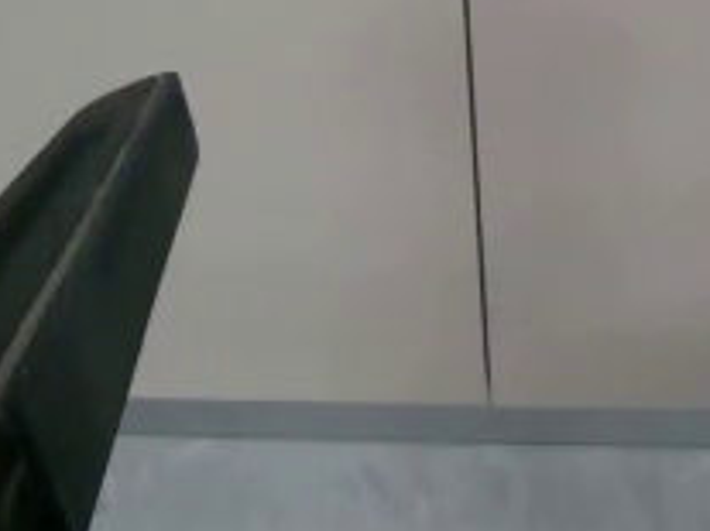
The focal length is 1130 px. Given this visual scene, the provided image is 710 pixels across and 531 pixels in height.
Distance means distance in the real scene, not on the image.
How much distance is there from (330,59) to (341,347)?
0.762 feet

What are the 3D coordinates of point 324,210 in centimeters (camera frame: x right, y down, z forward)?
(-1.7, -3.3, 68.4)

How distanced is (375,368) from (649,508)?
23.9 centimetres

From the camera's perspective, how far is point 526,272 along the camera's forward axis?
2.290 feet

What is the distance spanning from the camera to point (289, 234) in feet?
2.302

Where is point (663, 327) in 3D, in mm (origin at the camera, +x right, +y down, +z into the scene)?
(200, 41, 714)

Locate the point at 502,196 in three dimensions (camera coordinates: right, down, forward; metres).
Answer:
(0.087, -0.040, 0.657)

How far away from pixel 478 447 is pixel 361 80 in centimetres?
38.0

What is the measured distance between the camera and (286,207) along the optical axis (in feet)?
2.251

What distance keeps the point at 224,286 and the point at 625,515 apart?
0.343 meters

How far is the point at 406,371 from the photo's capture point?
0.779 m

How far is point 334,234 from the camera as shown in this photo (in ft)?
2.286

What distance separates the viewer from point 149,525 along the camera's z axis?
2.897 feet

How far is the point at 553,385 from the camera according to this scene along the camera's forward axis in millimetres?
769

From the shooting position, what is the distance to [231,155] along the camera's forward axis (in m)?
0.663

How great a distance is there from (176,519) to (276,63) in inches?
16.16

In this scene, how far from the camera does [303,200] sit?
682mm
